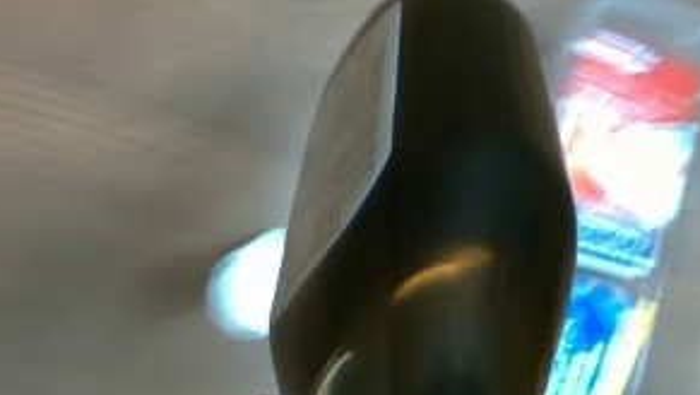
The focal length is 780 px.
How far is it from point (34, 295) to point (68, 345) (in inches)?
1.23

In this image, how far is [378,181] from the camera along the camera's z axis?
9.5 cm

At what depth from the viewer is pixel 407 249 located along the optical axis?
8.9 centimetres

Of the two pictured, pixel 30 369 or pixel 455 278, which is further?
pixel 30 369

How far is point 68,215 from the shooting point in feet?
1.376

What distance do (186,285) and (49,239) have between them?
0.074 meters

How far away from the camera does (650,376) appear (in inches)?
18.03

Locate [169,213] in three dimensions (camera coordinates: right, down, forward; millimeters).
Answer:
(-95, 8, 426)

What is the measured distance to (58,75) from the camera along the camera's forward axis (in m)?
0.420

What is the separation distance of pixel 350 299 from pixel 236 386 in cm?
35.5

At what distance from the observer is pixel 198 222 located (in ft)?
1.404

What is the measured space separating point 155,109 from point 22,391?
0.522ft

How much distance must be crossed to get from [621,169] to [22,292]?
12.71 inches

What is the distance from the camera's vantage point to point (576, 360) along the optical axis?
41.6cm

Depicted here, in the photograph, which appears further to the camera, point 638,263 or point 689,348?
point 689,348

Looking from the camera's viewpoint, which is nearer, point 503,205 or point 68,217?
point 503,205

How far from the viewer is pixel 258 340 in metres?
0.431

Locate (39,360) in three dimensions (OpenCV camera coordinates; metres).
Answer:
(-0.158, 0.083, 0.416)

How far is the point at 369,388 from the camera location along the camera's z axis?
0.276ft

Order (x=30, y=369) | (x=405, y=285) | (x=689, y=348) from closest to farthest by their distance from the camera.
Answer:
(x=405, y=285), (x=30, y=369), (x=689, y=348)

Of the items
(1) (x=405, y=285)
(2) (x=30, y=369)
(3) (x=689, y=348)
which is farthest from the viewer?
(3) (x=689, y=348)

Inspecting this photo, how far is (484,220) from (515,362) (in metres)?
0.016

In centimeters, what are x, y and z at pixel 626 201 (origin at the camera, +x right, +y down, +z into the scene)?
(15.2, 0.2, 42.0)
